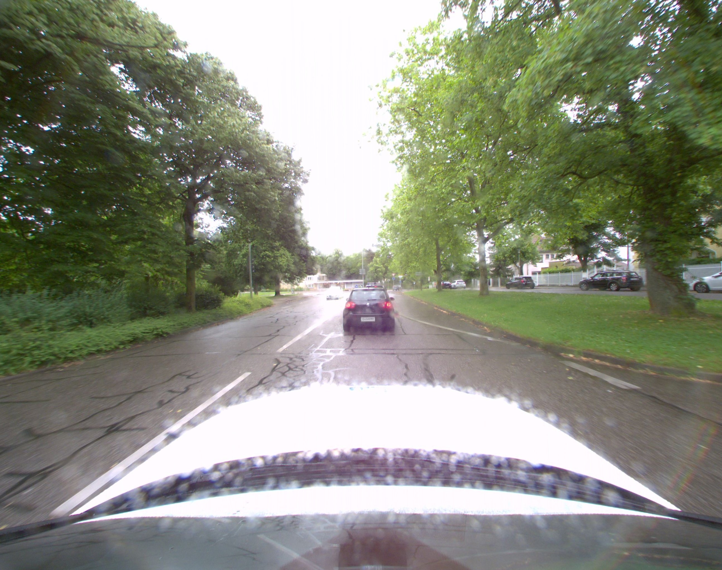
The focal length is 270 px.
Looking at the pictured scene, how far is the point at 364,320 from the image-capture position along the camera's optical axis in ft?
27.8

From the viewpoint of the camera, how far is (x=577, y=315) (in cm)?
883

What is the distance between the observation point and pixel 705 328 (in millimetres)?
6070

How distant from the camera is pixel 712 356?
454 centimetres

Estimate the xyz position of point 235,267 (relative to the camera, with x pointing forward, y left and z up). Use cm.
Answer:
(3386, 1641, 199)

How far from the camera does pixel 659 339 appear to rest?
18.3ft

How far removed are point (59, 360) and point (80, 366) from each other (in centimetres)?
44

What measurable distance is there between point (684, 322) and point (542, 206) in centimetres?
437

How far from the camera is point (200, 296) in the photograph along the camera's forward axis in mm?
14460

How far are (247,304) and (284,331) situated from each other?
1111 centimetres

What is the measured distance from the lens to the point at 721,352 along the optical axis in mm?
4646

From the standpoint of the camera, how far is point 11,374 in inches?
215

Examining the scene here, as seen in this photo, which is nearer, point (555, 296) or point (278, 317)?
point (278, 317)

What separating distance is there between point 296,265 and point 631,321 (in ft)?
127

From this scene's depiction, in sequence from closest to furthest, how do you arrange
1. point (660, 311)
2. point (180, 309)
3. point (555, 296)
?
point (660, 311) < point (180, 309) < point (555, 296)

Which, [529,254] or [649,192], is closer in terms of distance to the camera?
[649,192]

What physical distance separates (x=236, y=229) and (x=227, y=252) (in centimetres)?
2578

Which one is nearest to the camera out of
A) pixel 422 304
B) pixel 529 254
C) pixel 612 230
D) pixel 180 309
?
pixel 612 230

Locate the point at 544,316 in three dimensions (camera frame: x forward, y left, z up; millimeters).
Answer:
(9701, -6423, -1157)

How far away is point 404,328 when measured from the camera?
9.42 m

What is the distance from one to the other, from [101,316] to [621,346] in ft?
44.9

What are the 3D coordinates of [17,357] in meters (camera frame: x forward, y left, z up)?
(5.57, 7.18, -1.51)

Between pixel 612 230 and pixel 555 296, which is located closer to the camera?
pixel 612 230
